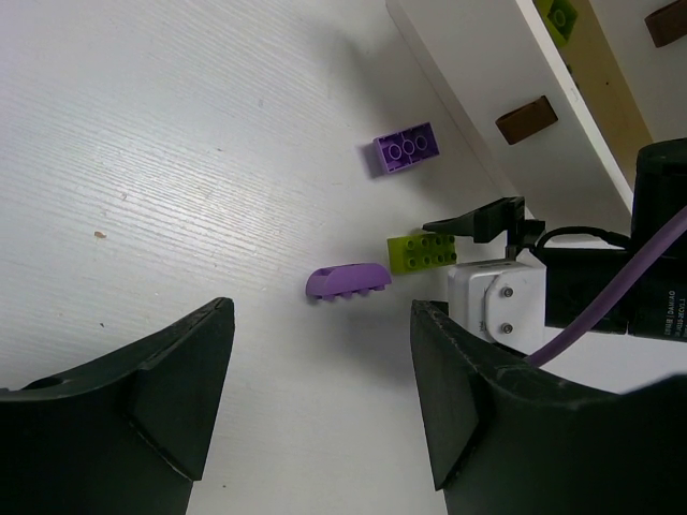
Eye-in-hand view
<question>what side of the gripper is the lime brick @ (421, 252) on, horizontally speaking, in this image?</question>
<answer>right</answer>
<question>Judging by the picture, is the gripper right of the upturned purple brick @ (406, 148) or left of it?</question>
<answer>left</answer>
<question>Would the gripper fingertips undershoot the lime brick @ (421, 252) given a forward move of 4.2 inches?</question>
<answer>yes</answer>
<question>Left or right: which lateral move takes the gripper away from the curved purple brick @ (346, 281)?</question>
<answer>left</answer>
